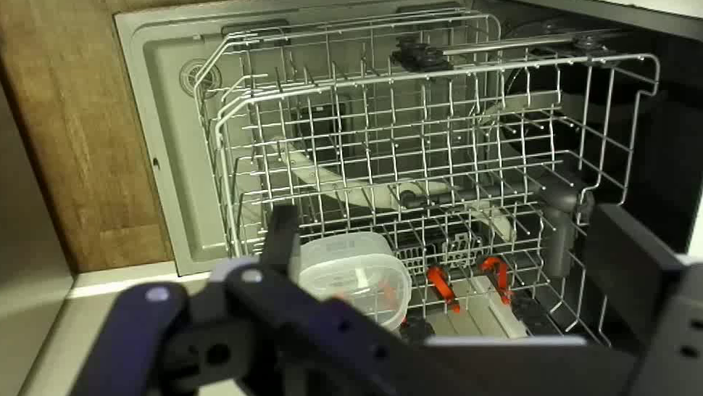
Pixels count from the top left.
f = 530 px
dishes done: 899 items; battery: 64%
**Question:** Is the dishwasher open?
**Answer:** Yes, the dishwasher is open.

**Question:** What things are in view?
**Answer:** An open dishwasher with wire racks, a clear plastic container, some red-and-white items, a wooden surface and dark gripper parts are in view.

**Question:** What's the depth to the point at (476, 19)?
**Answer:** Its depth is about 1.018 m.

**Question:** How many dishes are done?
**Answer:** 899 items

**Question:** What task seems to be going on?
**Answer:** Loading or unloading a dishwasher.

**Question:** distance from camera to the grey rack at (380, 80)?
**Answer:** Its depth is about 0.588 m.

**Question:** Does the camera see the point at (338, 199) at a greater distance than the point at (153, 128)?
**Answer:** No.

